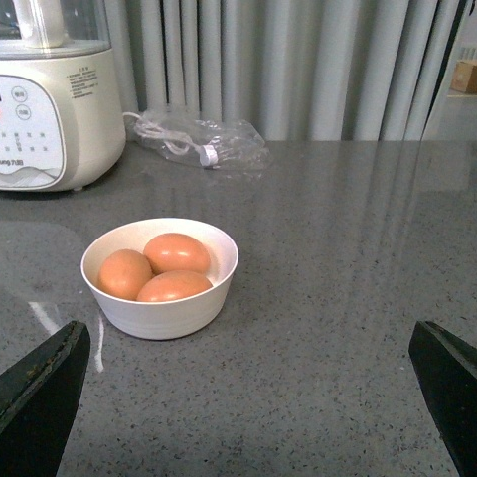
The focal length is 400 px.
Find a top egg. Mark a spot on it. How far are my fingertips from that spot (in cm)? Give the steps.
Where the fingertips would meet: at (241, 332), depth ≈ 10.0 cm
Top egg: at (173, 250), depth ≈ 31.6 cm
Forward = object depth − fingertip depth = 31.6 − 10.0 = 21.6 cm
Right of the fingertips ≈ -3.8 cm
Down from the fingertips ≈ -1.7 cm
Total distance = √(forward² + right² + down²) = √(21.6² + (-3.8)² + (-1.7)²) = 22.0 cm
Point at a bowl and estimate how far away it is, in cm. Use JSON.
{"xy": [166, 320], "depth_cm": 26.4}
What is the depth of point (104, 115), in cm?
49.7
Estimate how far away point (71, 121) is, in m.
0.445
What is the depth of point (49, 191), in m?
0.527
